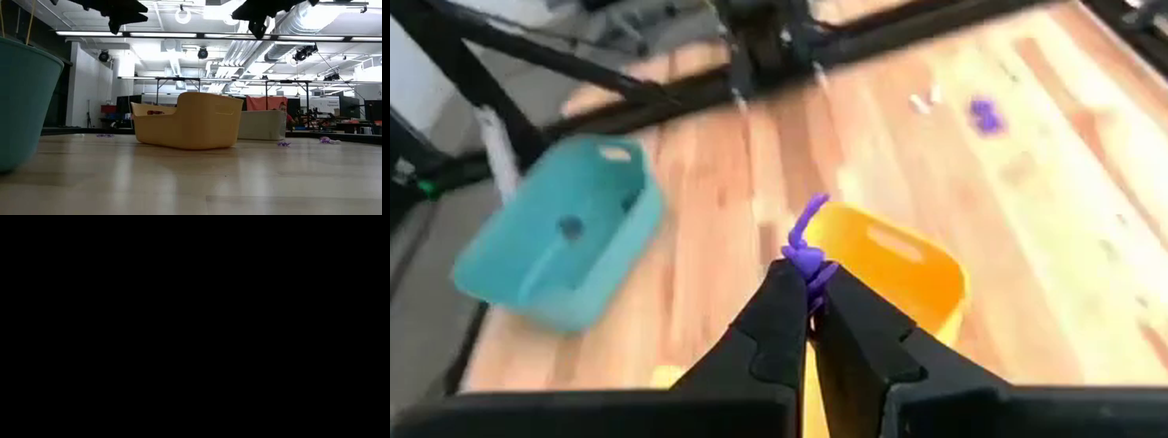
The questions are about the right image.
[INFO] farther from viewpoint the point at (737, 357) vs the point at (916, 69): point at (916, 69)
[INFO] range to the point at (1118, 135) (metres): 0.45
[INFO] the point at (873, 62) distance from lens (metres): 0.64
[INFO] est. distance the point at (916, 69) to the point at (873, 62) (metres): 0.06
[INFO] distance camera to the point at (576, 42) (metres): 2.94
